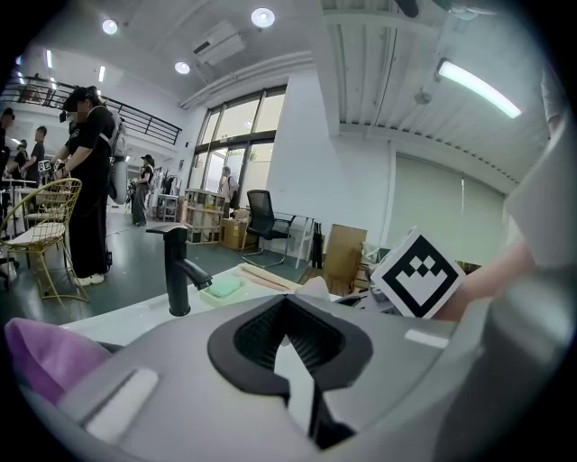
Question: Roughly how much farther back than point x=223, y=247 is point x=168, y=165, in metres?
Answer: Around 1.87 meters deeper.

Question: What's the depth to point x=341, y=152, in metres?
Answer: Somewhere near 2.18 meters.

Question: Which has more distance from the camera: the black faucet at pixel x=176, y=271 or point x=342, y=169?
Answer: Point x=342, y=169 is more distant.

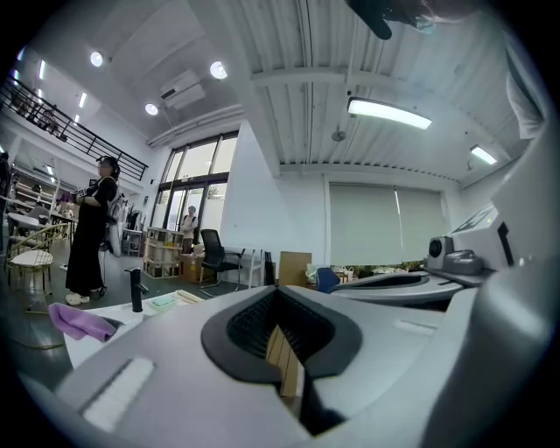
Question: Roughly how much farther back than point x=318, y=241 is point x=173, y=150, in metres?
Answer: Around 1.90 meters deeper.

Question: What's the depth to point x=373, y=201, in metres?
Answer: Somewhere near 2.55 meters.

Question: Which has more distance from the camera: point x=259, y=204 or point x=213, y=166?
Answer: Point x=213, y=166 is more distant.

